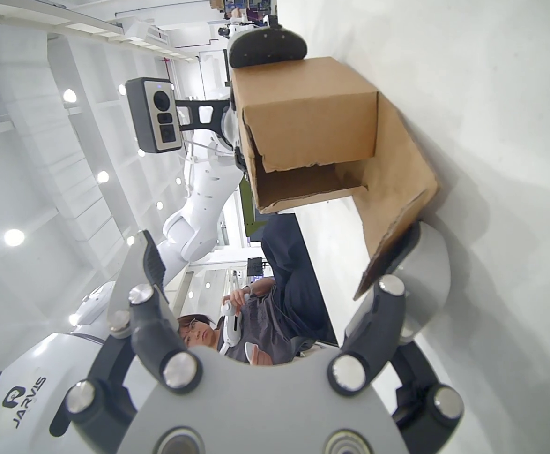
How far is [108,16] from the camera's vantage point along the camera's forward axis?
12.648 feet

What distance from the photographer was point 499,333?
0.203 feet

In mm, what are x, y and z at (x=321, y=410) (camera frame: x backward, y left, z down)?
(-52, -11, 44)

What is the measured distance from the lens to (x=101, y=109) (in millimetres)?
4262

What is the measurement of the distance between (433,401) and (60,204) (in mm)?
5509

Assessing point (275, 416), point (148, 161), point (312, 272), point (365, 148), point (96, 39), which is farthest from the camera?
point (148, 161)

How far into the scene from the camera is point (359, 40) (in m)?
0.126

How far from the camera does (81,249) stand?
423.8cm

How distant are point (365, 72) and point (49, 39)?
6190mm

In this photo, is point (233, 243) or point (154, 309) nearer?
point (154, 309)

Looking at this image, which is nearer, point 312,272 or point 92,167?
point 312,272

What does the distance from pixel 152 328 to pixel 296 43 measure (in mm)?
188

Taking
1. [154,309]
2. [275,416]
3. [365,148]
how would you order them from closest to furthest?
[275,416] → [154,309] → [365,148]

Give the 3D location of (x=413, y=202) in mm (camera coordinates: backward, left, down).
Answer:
(-81, -52, -9)

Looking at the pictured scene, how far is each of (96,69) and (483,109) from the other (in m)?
6.362

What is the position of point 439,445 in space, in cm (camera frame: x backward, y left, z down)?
(-5.6, -4.5, 6.0)

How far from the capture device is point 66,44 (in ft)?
11.462

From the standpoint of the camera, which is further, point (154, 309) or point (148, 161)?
point (148, 161)

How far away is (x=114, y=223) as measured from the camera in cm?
478.6

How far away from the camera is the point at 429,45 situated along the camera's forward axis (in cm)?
7.3

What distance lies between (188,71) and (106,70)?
2344 mm

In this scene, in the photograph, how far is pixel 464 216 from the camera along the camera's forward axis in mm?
71

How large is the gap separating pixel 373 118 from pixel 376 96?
0.038 feet
